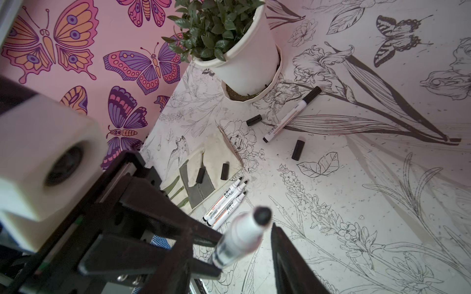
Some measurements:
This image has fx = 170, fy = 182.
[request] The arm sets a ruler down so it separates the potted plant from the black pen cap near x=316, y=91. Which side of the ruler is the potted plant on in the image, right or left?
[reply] left
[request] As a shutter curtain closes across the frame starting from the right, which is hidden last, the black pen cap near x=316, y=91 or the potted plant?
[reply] the potted plant
